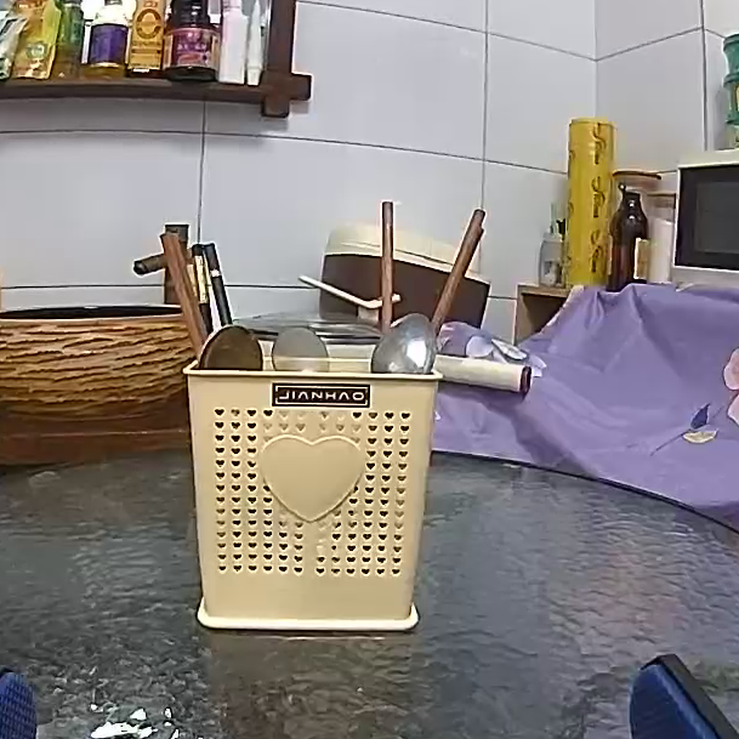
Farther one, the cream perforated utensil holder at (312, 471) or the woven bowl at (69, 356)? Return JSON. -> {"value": "woven bowl"}
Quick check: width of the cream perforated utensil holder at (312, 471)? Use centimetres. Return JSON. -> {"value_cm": 13.2}
